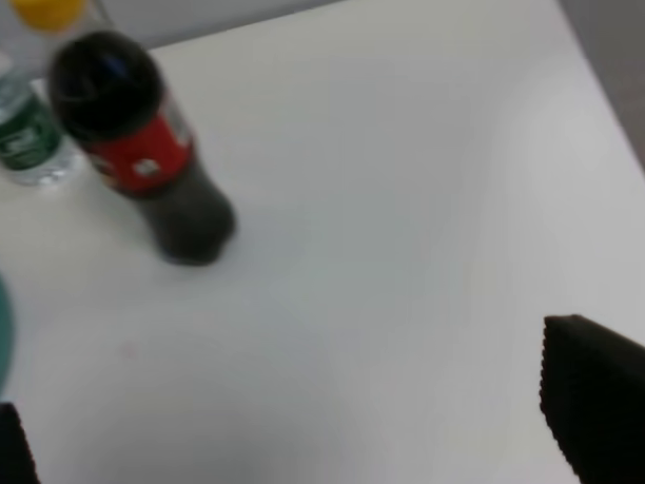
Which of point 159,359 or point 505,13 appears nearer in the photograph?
point 159,359

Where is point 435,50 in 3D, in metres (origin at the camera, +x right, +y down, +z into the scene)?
(0.094, -0.158, 0.529)

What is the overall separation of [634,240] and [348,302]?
7.34 inches

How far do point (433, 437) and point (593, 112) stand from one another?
0.893 ft

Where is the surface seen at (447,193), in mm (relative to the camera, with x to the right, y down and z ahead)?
(88, -34, 448)

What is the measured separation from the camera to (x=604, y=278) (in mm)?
395

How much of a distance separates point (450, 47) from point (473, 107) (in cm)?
7.0

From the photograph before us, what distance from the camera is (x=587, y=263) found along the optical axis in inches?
15.86

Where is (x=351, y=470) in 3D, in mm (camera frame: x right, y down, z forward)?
(16, 126, 351)

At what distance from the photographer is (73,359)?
420 millimetres

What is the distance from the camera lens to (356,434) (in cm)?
36.2

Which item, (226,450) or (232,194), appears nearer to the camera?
(226,450)

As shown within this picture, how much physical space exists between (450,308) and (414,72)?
21.6 cm

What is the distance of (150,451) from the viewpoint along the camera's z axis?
0.377 meters

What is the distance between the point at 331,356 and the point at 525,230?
0.154 m

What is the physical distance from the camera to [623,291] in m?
0.388

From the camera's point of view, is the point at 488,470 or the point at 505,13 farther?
the point at 505,13

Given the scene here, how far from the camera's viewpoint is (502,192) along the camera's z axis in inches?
17.39

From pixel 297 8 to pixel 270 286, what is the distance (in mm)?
297

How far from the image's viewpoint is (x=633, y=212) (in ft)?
1.375

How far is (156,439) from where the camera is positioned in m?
0.381
